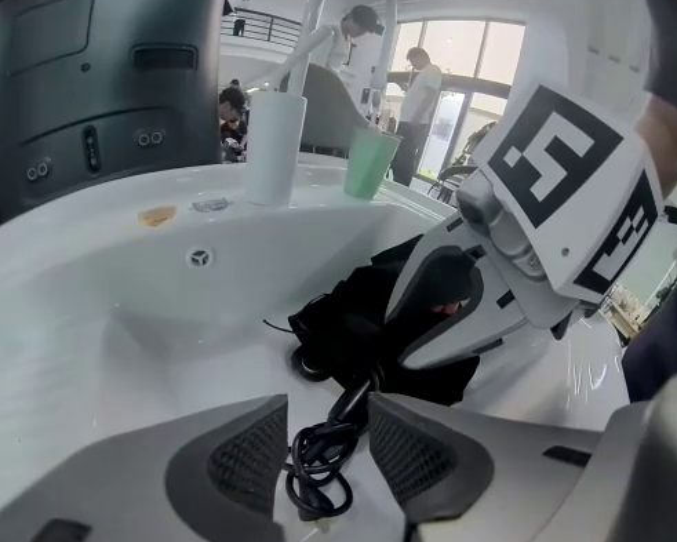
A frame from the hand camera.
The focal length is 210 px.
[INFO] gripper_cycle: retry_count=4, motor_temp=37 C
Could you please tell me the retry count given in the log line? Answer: The retry count in the log line is 4.
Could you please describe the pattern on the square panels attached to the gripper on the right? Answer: Black-and-white blocky marker pattern
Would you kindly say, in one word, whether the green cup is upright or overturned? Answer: Upright
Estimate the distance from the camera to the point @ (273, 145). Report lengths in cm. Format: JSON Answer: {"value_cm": 18.2}
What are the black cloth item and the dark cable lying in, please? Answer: They are lying in a glossy white basin.
